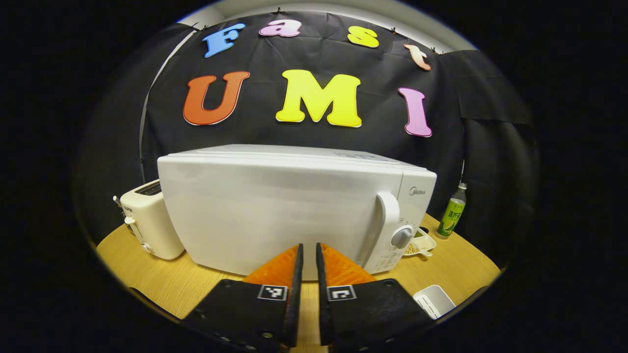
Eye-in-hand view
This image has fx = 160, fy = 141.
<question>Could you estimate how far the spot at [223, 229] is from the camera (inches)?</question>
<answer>6.5in.</answer>
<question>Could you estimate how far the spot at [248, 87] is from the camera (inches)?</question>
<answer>19.5in.</answer>
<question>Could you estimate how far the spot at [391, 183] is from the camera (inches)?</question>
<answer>6.5in.</answer>
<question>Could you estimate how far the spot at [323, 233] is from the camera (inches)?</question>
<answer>6.9in.</answer>
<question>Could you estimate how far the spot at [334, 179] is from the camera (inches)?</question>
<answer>6.1in.</answer>
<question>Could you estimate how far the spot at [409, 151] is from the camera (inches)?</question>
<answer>22.8in.</answer>
